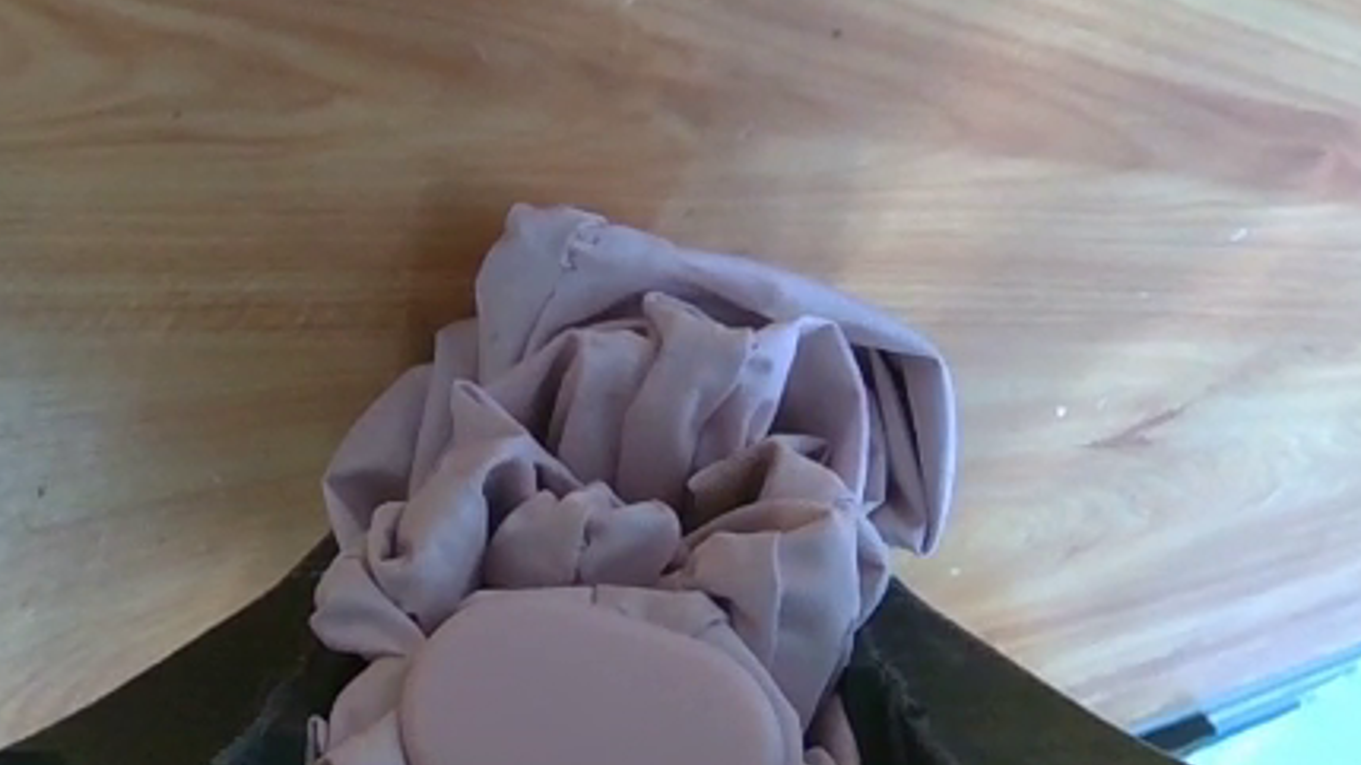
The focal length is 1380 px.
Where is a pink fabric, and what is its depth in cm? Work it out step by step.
Position in the image: (664, 449)
Edge pixels: (323, 637), (831, 686)
Apparent size = sqrt((831 - 323)^2 + (686 - 637)^2) = 510 px
Physical size ≈ 3.6 cm
Depth = focal length * physical size / apparent size = 1380 * 3.6 / 510 = 9.7 cm
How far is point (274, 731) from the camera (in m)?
0.082
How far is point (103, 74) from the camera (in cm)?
9.0
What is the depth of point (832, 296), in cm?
12.0
